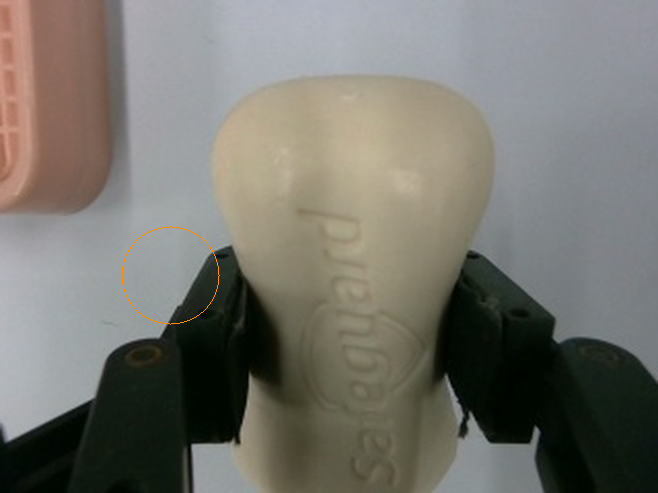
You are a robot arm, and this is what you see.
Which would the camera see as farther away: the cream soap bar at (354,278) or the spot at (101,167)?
the spot at (101,167)
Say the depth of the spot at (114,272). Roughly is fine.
about 6 inches
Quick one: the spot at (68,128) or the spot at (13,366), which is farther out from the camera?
the spot at (13,366)
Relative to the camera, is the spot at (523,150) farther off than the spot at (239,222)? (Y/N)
Y
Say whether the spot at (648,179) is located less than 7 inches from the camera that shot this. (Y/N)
Y
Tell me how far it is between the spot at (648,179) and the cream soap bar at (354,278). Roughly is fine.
about 4 inches
